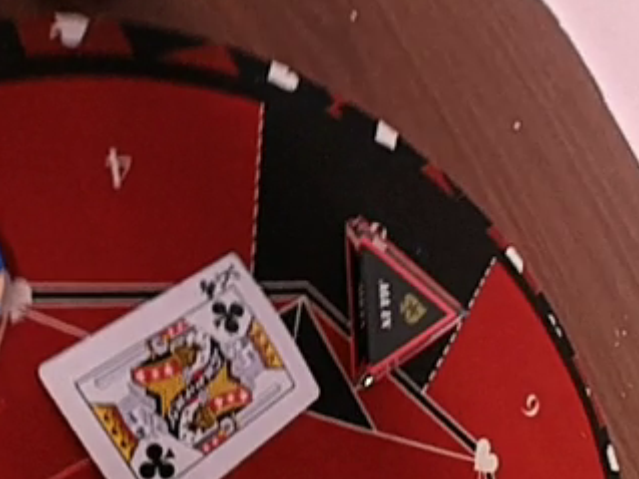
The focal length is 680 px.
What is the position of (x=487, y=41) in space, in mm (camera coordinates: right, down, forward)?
(106, -123, 404)

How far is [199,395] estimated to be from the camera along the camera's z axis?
8.60 inches

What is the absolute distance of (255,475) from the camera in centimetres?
22.2

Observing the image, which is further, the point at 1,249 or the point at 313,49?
the point at 313,49

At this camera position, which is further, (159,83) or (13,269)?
(159,83)

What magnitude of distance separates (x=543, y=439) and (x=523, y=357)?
0.042m

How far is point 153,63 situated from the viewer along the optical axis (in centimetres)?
25.2

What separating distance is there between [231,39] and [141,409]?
162 mm

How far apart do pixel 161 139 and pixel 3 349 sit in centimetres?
9.7

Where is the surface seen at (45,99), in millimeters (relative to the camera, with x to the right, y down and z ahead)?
(-96, -48, 221)

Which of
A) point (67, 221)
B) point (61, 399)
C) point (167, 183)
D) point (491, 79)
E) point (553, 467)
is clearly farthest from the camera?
point (491, 79)

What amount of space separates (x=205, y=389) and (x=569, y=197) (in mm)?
273

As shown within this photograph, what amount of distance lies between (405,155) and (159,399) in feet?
0.553

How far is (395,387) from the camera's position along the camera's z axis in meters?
0.270

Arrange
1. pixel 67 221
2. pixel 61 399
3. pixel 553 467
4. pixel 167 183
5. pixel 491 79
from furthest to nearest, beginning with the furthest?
pixel 491 79
pixel 553 467
pixel 167 183
pixel 67 221
pixel 61 399

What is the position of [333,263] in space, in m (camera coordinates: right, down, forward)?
(0.006, 0.010, 0.272)

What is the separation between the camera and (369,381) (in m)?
0.255

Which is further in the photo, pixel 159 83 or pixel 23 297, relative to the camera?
pixel 159 83

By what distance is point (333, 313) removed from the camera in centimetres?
26.4

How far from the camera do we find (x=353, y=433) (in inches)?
9.89

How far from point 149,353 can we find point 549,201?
26.1 centimetres

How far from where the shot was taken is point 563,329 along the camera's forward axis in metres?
0.346

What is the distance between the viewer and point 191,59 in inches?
10.38
